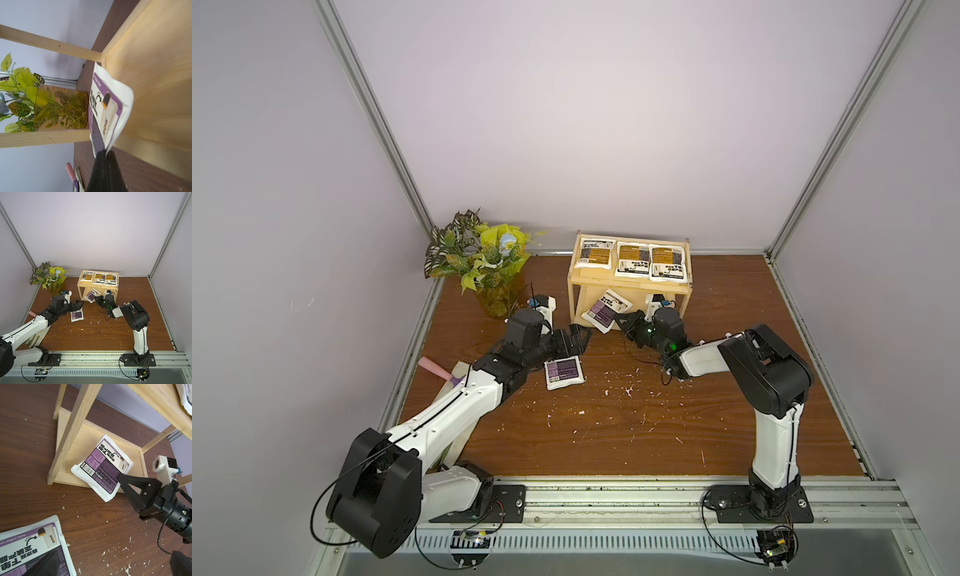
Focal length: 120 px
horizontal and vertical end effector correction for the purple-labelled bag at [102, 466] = Left: 1.9 centimeters and up: 1.3 centimeters.
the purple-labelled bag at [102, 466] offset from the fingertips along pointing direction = 15.8 centimeters.
